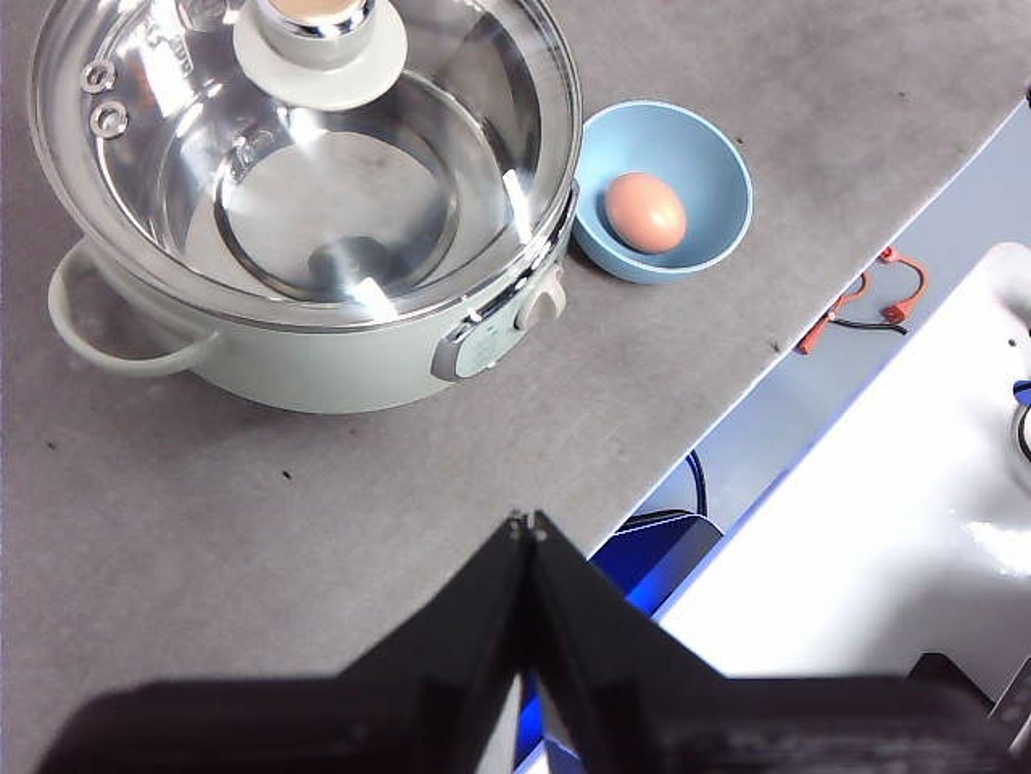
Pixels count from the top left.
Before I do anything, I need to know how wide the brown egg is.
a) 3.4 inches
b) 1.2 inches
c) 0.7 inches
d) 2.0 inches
d
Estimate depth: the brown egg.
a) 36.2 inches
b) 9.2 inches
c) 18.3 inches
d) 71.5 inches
c
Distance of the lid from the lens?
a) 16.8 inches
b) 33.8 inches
a
